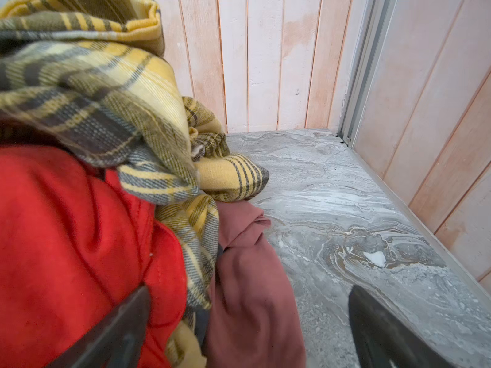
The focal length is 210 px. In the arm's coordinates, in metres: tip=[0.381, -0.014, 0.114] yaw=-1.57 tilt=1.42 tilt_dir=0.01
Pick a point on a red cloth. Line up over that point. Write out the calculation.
Red cloth: at (64, 236)
Where the gripper would land: (251, 364)
Offset right in the picture ≈ -0.062 m
Offset up in the picture ≈ 0.000 m
Picture right, in the arm's axes = (cos(yaw), sin(yaw)) = (cos(-1.57), sin(-1.57)) = (0.001, -1.000)
Picture up, in the arm's axes = (-sin(yaw), cos(yaw)) = (1.000, 0.001)
Move = offset right × picture right + offset up × picture up = -0.062 × (0.001, -1.000) + 0.000 × (1.000, 0.001) = (0.000, 0.062) m
Target = tip + move = (0.381, -0.014) + (0.000, 0.062) = (0.381, 0.048) m
Distance to move = √(0.000² + 0.062²) = 0.062 m
Lined up before moving (within 0.02 m)? 0.062 ≥ 0.02, so no
